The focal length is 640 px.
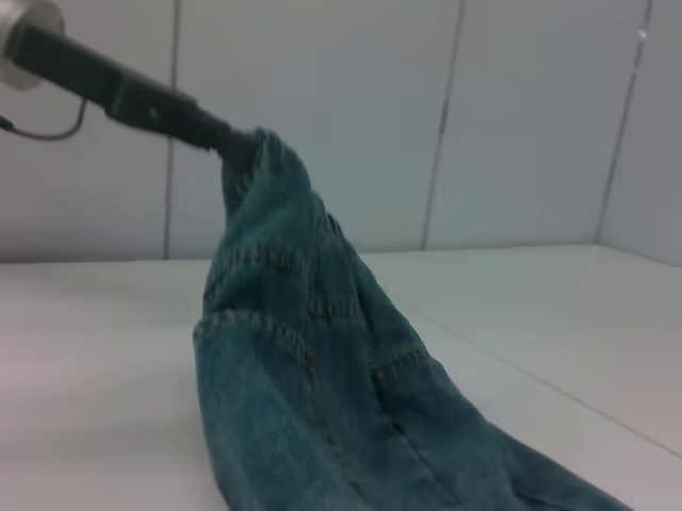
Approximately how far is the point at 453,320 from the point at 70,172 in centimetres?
45.3

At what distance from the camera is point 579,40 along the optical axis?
0.997 meters

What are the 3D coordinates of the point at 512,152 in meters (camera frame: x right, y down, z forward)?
(0.254, -0.161, 1.002)

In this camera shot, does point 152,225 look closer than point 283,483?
No

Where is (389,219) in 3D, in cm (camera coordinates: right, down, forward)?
(6.0, -5.4, 93.3)

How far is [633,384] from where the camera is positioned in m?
0.556

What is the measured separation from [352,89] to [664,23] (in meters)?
0.570

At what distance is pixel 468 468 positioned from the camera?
0.361 m

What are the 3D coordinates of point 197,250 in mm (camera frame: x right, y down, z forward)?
(-191, -8, 824)

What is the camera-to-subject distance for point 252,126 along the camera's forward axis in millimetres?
794

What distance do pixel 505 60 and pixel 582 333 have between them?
0.449 meters

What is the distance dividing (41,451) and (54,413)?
0.046 m

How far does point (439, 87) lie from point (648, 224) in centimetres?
46.7

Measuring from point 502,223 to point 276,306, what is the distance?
702 millimetres

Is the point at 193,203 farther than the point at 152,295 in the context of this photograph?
Yes

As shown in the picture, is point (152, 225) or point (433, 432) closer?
point (433, 432)

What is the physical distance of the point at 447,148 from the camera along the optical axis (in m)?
0.939

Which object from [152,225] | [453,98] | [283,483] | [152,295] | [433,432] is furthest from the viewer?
[453,98]

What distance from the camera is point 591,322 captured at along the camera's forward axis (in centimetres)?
72.3

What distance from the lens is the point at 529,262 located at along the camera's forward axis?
3.237 feet

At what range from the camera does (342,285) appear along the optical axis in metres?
0.451

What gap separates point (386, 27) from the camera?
832mm

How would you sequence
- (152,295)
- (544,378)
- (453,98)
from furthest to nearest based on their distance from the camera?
(453,98)
(152,295)
(544,378)
